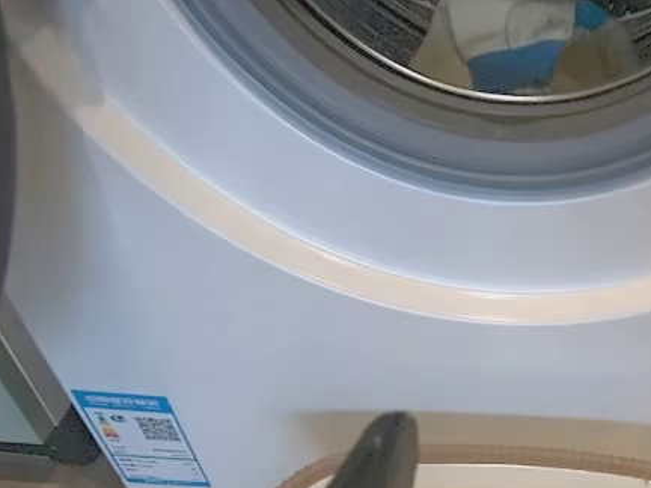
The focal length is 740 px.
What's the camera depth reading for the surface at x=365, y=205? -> In camera coordinates, the surface at x=365, y=205 has a depth of 42.2 centimetres.
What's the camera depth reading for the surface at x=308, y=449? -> In camera coordinates, the surface at x=308, y=449 has a depth of 54.5 centimetres.
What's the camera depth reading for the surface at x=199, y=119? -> In camera coordinates, the surface at x=199, y=119 has a depth of 41.6 centimetres.
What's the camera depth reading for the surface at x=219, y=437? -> In camera coordinates, the surface at x=219, y=437 has a depth of 55.8 centimetres.
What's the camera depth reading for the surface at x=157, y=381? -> In camera coordinates, the surface at x=157, y=381 has a depth of 53.1 centimetres.
